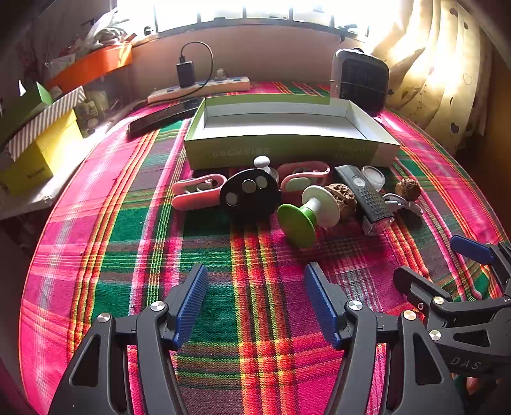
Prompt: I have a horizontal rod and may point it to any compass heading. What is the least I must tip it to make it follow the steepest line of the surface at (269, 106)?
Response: Roughly 86°.

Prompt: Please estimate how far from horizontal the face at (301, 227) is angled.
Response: Roughly 85°.

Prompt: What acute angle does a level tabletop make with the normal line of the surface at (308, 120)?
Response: Roughly 88°.

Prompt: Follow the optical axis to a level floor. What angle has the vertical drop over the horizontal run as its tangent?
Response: Roughly 48°.

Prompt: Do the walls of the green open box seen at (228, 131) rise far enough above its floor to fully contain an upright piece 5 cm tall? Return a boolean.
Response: False

